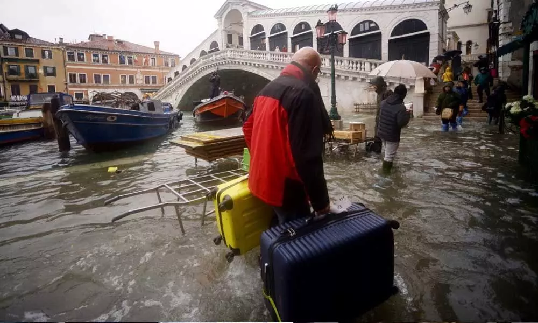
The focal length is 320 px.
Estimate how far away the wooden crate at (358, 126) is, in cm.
739.8
